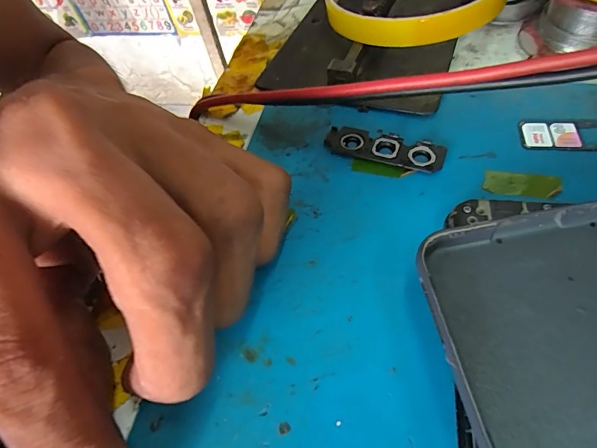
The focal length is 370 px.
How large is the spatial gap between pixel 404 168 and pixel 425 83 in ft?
0.109

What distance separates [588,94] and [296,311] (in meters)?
0.138

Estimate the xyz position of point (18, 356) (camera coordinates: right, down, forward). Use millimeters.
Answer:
(-48, 23, 70)

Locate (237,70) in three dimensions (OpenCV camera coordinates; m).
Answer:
(-0.028, -0.073, 0.181)

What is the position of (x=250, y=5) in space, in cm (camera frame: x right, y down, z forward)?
(-16.5, -77.3, 134.6)

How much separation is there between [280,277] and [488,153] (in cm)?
8.4

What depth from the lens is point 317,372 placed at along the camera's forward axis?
9.4 centimetres

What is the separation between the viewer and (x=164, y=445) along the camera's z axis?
0.091 metres

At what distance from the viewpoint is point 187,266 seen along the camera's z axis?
66mm

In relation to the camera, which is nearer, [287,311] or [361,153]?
[287,311]

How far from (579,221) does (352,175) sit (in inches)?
2.70

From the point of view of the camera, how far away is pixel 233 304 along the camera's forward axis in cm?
8.6

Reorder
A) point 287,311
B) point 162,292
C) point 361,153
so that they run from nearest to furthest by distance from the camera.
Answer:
point 162,292, point 287,311, point 361,153

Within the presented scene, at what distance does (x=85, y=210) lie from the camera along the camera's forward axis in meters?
0.069

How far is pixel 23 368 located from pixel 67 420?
0.013 m

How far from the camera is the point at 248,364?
98 mm

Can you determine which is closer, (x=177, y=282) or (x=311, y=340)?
(x=177, y=282)

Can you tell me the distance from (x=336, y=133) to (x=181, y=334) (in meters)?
0.094

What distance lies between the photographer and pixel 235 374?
0.097m

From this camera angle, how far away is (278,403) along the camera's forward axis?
0.302ft

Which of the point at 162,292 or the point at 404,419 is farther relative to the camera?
the point at 404,419

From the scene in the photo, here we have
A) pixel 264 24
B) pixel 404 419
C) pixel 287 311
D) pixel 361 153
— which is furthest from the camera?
pixel 264 24

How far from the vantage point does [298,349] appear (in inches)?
3.88
